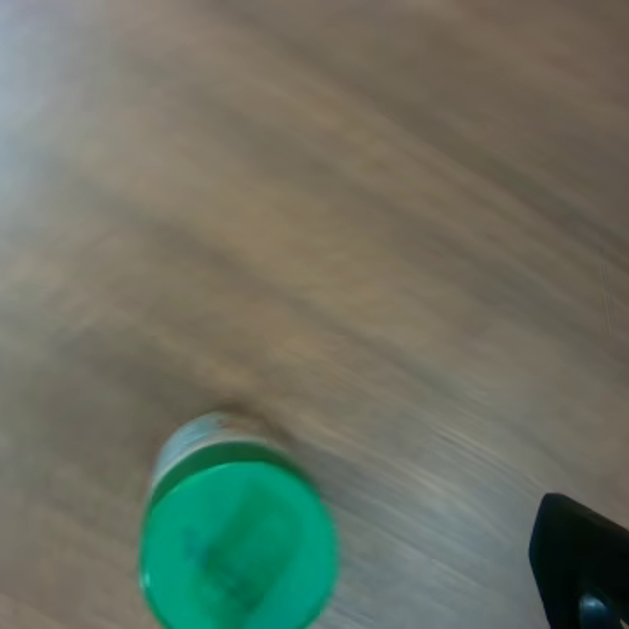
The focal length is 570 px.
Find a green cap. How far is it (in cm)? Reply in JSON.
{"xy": [238, 544], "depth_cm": 16.9}
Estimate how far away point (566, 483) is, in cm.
28.6
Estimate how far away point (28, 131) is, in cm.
25.3
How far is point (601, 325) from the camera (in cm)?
28.7
